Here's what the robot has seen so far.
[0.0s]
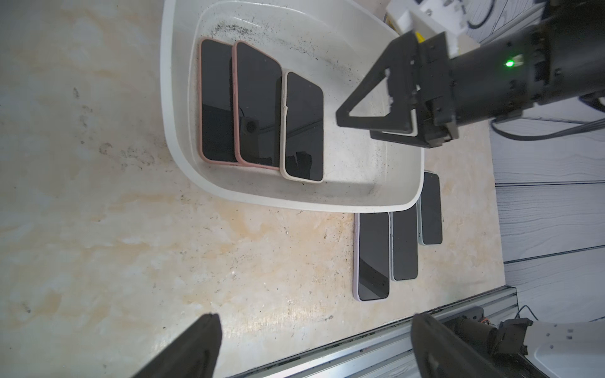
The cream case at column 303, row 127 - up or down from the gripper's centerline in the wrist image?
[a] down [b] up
b
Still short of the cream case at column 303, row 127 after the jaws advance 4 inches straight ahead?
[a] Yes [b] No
a
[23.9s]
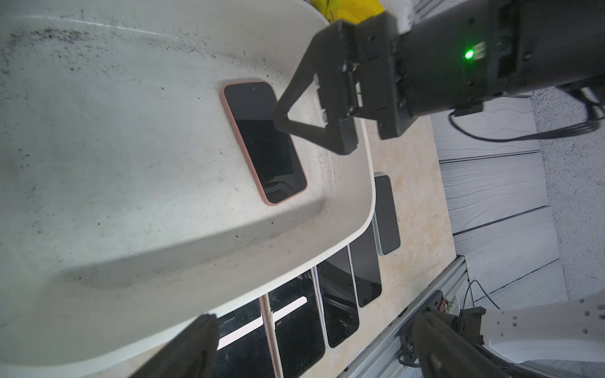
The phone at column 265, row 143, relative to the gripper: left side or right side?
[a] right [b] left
b
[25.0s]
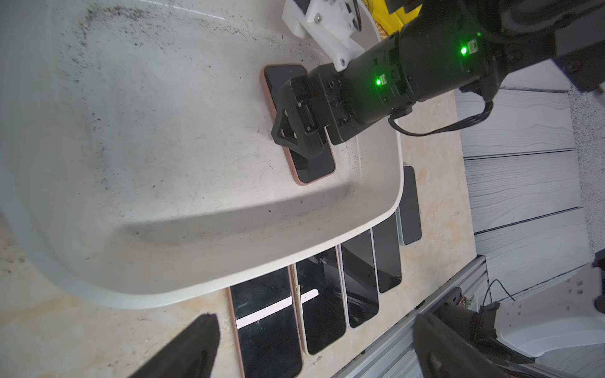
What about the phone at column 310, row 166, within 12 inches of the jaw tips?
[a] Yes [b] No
a
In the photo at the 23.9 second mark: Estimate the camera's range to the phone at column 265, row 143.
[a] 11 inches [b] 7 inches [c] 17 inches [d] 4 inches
a
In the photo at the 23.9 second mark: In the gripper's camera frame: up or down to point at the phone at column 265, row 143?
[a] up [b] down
a
